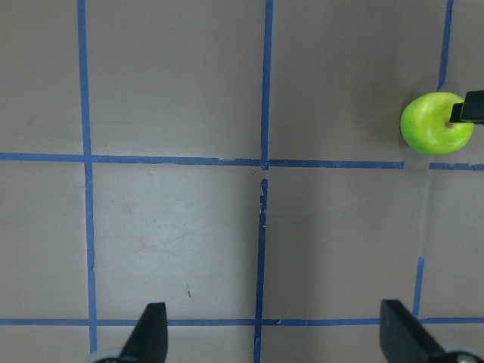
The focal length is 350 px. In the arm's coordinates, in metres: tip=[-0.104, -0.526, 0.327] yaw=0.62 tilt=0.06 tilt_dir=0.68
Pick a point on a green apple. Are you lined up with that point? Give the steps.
Green apple: pixel (427, 130)
Going straight down, the gripper lands at: (239, 198)
Offset right in the image ≈ 0.231 m
Offset up in the image ≈ 0.088 m
Image right, in the arm's axes = (cos(yaw), sin(yaw)) = (cos(0.62), sin(0.62)) = (0.814, 0.581)
Image up, in the arm's axes = (-sin(yaw), cos(yaw)) = (-0.581, 0.814)
Move = offset right · image right + offset up · image up = 0.231 · (0.814, 0.581) + 0.088 · (-0.581, 0.814) = (0.137, 0.206) m
Goal = tip + move = (-0.104, -0.526) + (0.137, 0.206) = (0.033, -0.320) m
Distance to move = √(0.137² + 0.206²) = 0.247 m
Lined up (within 0.02 m)? 0.247 ≥ 0.02, so no
